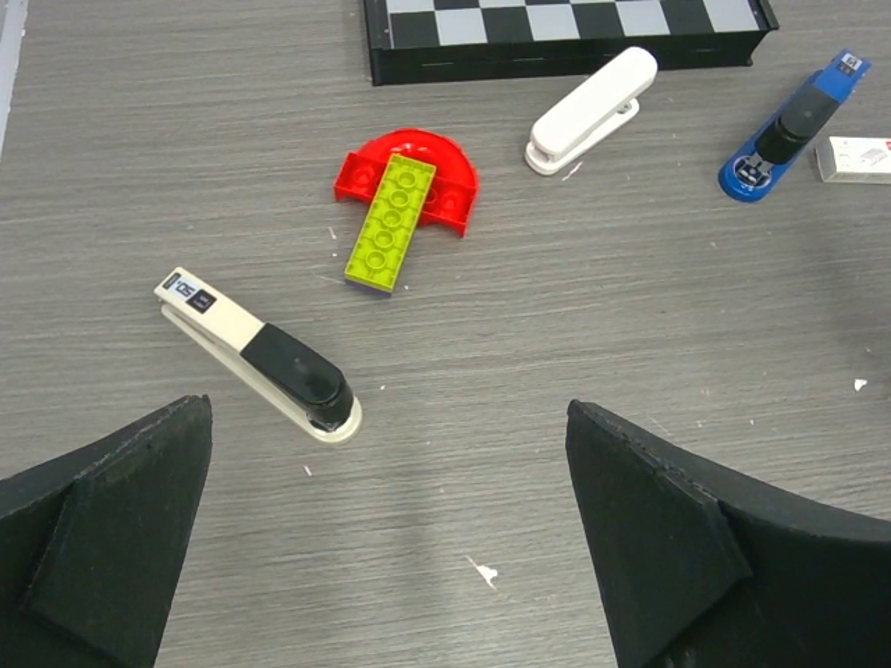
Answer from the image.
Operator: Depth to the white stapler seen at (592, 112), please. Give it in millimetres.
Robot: It's about 411 millimetres away.
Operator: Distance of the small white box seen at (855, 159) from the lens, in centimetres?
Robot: The small white box seen at (855, 159) sits about 43.7 centimetres away.
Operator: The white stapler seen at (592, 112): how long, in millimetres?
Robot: 108 millimetres.
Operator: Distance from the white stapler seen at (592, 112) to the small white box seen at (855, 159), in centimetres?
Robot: That's roughly 20.6 centimetres.
